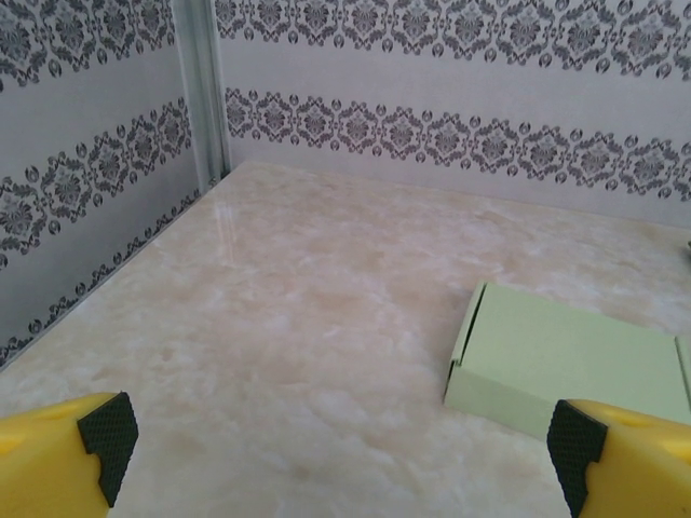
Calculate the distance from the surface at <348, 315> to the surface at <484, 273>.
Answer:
6.2 inches
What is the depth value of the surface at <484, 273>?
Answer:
17.3 inches
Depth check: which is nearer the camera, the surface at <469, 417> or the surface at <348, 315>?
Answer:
The surface at <469, 417>
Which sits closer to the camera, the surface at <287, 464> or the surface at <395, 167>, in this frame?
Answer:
The surface at <287, 464>
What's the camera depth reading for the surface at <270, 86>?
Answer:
22.5 inches
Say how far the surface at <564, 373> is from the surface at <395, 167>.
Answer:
14.7 inches
